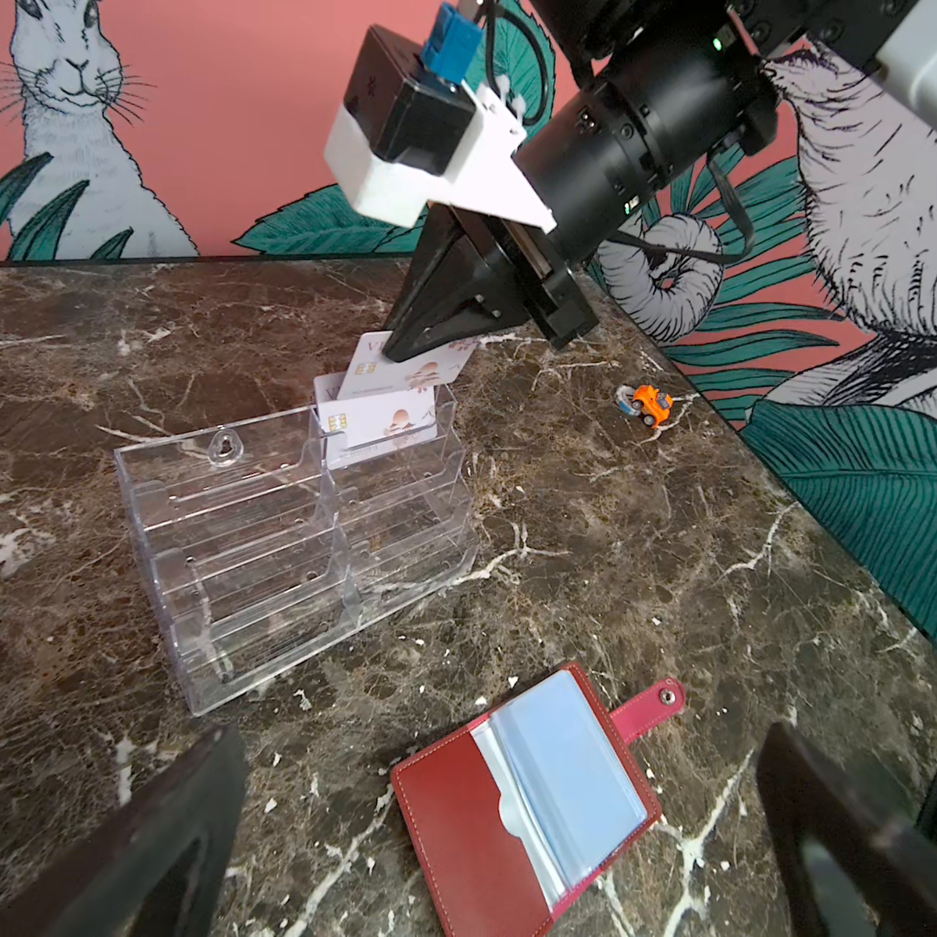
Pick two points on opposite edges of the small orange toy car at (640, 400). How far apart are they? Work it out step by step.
Real span ≈ 6.8 cm
Edge pixels: (618, 389), (669, 416)
Span in the image = √((669 − 618)² + (416 − 389)²) = 58 px
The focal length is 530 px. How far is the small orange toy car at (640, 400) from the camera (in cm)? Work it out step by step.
Depth = focal length × real span ÷ span in the image = 530 × 6.8 ÷ 58 = 62.1 cm
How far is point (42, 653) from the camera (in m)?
0.278
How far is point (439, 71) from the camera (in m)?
0.167
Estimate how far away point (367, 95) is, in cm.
16.7
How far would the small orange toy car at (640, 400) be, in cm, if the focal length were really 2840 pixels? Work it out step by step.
Depth = focal length × real span ÷ span in the image = 2840 × 6.8 ÷ 58 = 333.0 cm
